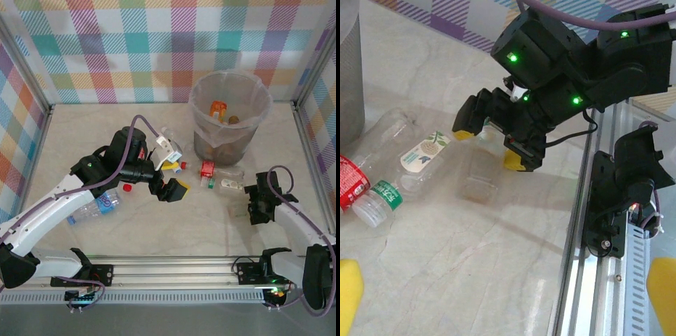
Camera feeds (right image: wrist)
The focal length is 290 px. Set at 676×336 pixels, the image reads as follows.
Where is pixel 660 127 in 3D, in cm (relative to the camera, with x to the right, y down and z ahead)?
(20.7, -5.5, 38.9)

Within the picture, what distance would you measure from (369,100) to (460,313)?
14.24 inches

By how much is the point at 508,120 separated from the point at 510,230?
6.39 inches

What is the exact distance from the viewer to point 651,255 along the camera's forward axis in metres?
0.474

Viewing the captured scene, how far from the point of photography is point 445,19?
676 millimetres

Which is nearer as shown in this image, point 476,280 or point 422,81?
point 476,280

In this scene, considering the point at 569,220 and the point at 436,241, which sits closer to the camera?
the point at 436,241

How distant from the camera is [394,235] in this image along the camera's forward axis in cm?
37.0

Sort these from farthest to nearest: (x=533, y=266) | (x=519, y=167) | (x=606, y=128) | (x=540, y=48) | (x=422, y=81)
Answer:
(x=606, y=128), (x=422, y=81), (x=519, y=167), (x=533, y=266), (x=540, y=48)

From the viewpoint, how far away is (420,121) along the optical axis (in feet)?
1.570

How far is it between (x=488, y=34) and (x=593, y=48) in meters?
0.440

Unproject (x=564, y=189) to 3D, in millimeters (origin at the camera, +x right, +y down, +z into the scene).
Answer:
(97, 36, 494)

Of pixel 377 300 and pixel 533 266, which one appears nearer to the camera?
pixel 377 300

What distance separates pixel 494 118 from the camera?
1.193 feet

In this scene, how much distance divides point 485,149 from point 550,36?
0.251 metres

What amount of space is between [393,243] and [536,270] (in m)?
0.199

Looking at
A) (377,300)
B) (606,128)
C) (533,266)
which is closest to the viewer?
(377,300)

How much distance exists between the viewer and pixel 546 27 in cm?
26.5

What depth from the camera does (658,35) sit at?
0.816 feet

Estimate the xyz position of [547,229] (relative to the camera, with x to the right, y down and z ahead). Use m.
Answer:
(0.061, 0.095, 0.442)

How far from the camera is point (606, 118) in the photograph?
630 mm

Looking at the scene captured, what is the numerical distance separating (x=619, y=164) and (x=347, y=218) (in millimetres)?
377

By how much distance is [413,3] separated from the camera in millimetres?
665
